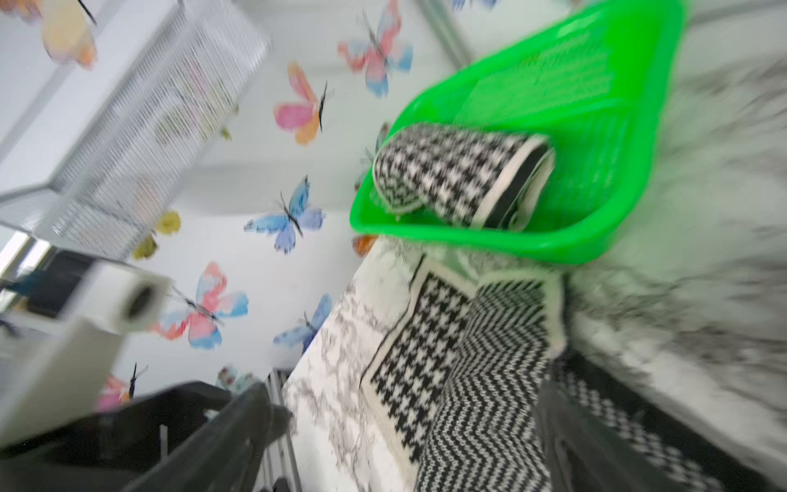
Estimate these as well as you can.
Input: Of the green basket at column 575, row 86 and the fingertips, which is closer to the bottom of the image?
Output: The fingertips are closer to the bottom edge than the green basket at column 575, row 86.
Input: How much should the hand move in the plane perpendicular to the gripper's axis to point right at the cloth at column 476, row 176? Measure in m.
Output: Slide 0.085 m to the right and 0.016 m up.
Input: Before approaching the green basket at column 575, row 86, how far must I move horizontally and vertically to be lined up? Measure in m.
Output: 0.215 m to the right and 0.099 m up.
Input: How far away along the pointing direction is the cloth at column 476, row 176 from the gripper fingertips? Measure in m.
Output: 0.234 m or so.
